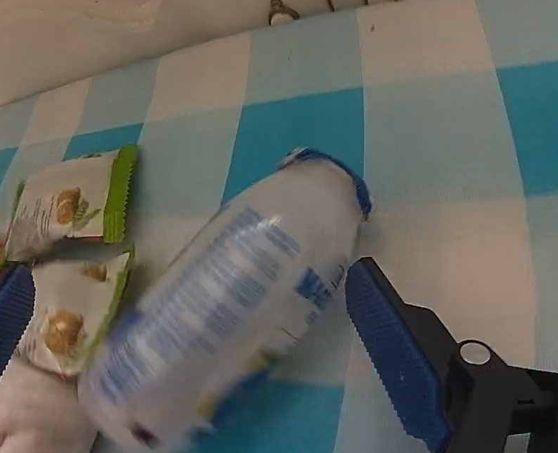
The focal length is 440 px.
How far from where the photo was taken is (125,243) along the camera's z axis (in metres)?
0.18

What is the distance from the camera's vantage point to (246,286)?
10.9cm

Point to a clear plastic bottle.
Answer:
(227, 295)

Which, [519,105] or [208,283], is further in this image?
[519,105]

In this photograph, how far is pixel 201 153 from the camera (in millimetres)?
189

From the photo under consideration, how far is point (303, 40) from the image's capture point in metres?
0.20

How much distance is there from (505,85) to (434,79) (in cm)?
3.0

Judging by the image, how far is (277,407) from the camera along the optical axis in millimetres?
130

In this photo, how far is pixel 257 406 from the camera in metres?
0.13

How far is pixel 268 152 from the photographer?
176 millimetres

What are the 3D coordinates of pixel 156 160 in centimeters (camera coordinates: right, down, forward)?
(-5.8, -3.1, 19.8)

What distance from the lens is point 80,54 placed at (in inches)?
9.70

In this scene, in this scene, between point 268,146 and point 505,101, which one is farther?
point 268,146

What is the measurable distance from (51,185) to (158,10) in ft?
0.38

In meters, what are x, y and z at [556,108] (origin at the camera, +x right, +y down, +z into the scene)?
(0.107, -0.037, 0.136)

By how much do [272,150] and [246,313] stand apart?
85 mm

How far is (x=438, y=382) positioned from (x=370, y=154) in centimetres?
10.0

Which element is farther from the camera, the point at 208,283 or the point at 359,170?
the point at 359,170
